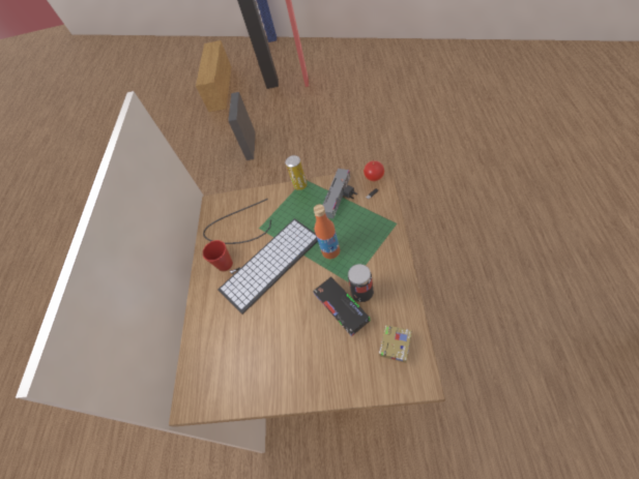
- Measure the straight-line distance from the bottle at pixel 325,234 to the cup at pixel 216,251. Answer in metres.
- 0.40 meters.
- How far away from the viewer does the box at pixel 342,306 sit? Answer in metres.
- 1.09 meters.
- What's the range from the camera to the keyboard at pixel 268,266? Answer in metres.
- 1.23 meters.
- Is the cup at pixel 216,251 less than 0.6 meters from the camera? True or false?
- False.
